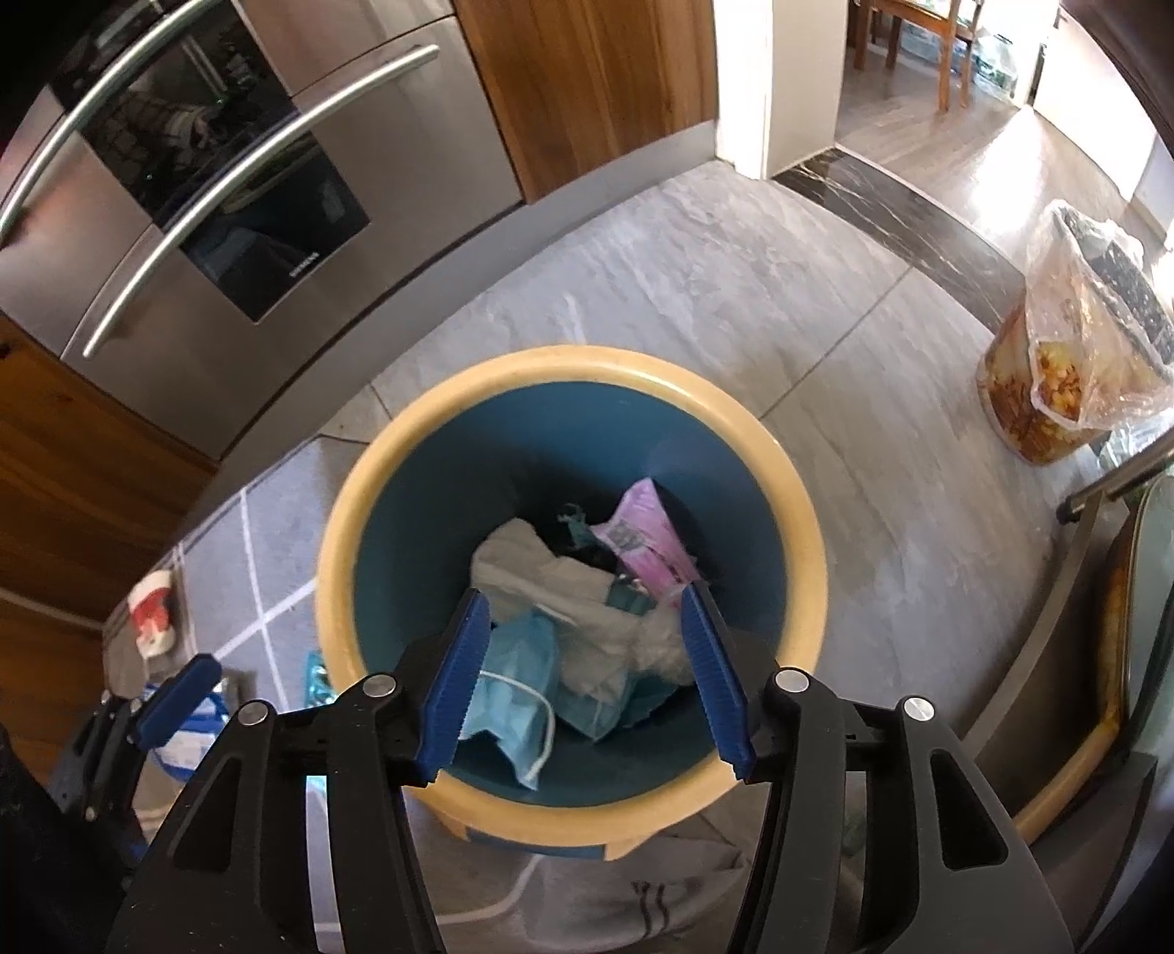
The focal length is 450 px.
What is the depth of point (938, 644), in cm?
36.5
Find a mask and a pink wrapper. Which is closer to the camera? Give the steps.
Mask: at (514, 705), depth ≈ 22.8 cm
Pink wrapper: at (646, 544), depth ≈ 30.7 cm
Depths: 22.8 < 30.7
Answer: mask
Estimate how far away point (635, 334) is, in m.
0.570
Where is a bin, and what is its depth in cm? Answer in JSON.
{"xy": [800, 529], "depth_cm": 19.8}
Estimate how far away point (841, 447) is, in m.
0.465
